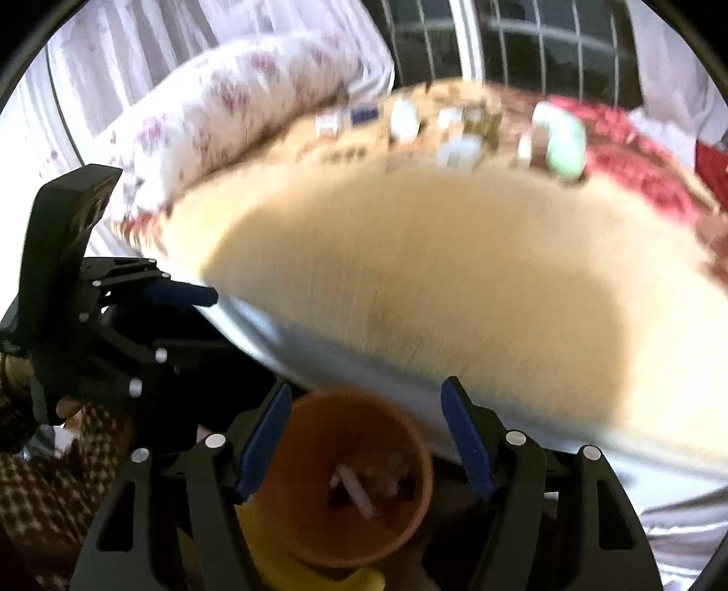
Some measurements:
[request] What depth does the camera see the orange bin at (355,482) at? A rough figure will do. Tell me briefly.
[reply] I'd say 45 centimeters.
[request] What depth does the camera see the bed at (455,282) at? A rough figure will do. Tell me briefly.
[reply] I'd say 13 centimeters.
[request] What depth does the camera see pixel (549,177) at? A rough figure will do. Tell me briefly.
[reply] I'd say 23 centimeters.
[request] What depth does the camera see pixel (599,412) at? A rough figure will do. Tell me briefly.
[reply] I'd say 9 centimeters.
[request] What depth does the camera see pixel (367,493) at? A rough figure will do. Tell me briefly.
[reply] I'd say 44 centimeters.
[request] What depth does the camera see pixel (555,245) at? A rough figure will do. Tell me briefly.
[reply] I'd say 13 centimeters.
